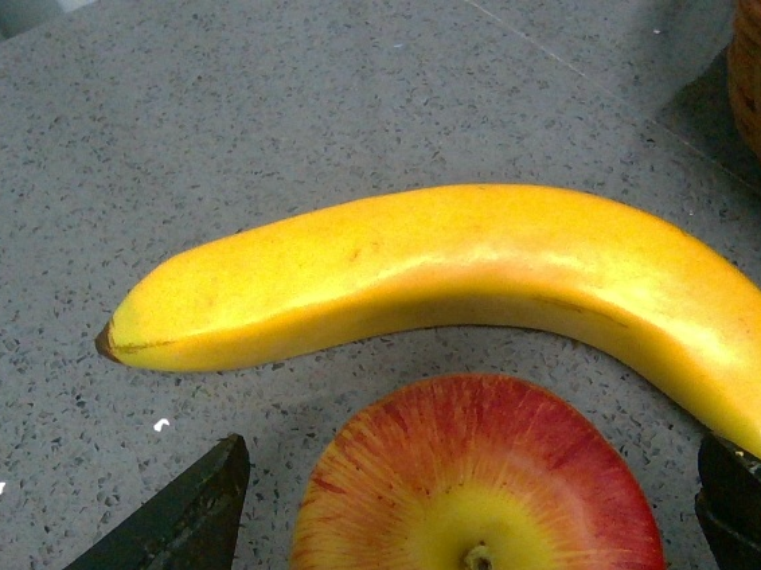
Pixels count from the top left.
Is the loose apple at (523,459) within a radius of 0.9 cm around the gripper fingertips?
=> no
